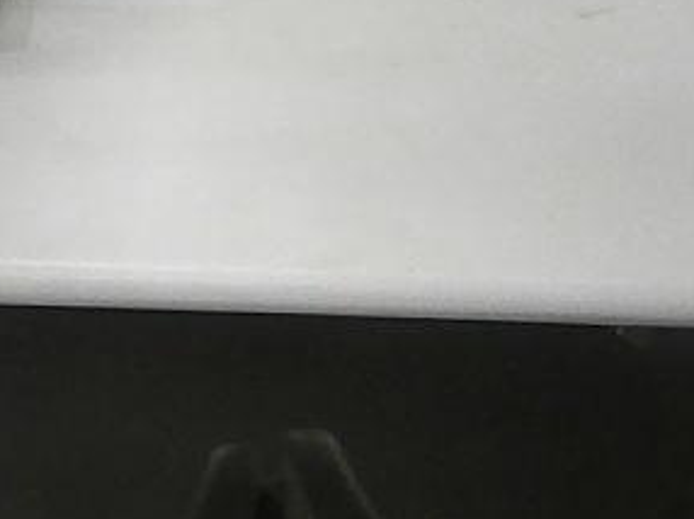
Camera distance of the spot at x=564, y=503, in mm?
Approximately 1150 millimeters
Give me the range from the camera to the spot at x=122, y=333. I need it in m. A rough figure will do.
Approximately 1.05 meters
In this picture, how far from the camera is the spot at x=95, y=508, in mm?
Approximately 1153 millimeters
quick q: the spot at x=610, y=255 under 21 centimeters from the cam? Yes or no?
No
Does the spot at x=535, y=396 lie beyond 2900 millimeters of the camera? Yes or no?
No
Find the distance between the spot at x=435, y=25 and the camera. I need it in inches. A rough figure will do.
Approximately 19 inches
